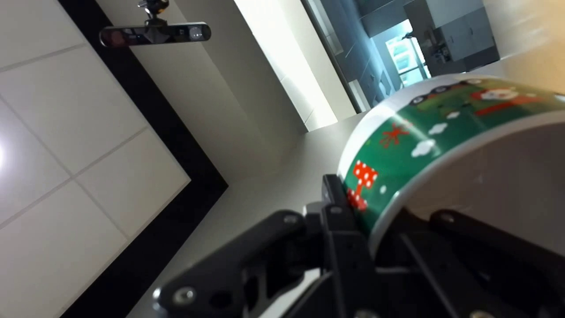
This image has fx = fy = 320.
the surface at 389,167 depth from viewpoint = 11.8 centimeters
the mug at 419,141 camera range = 11.3 centimeters
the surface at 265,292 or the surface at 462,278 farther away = the surface at 265,292
